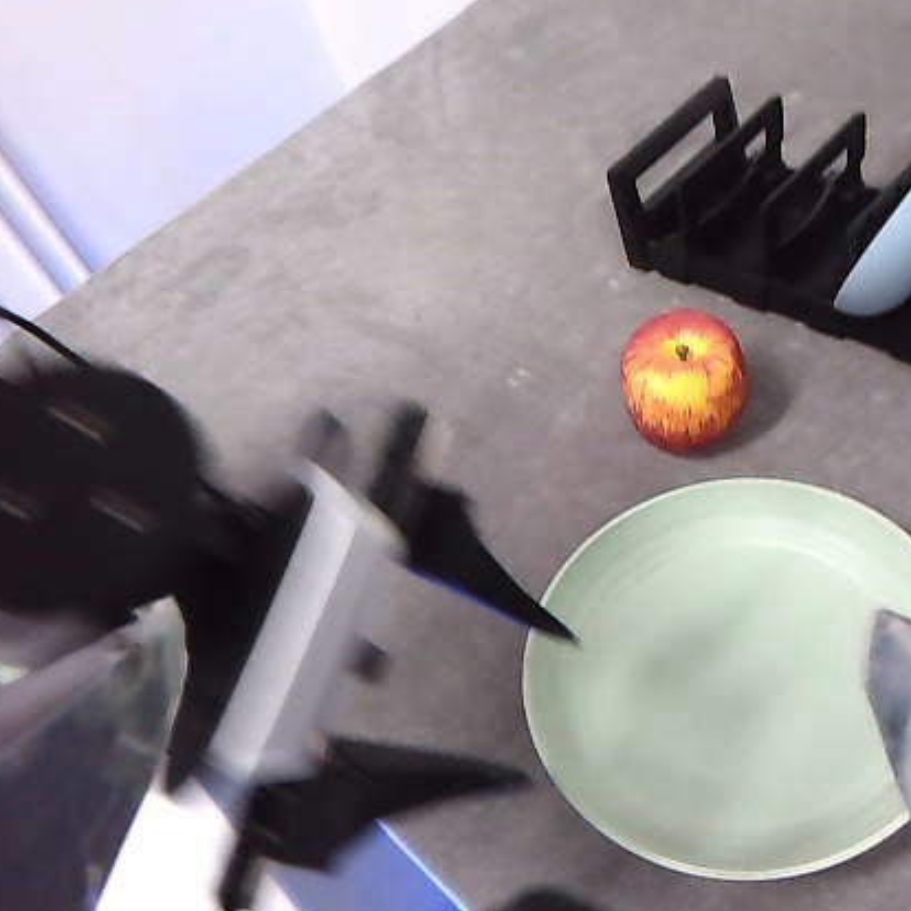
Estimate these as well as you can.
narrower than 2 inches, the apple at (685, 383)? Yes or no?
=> No
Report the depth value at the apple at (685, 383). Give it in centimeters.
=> ~52.1 centimeters
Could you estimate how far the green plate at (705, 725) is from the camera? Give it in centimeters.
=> ~45.6 centimeters
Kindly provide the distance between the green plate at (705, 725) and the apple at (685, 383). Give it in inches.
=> ~6.8 inches
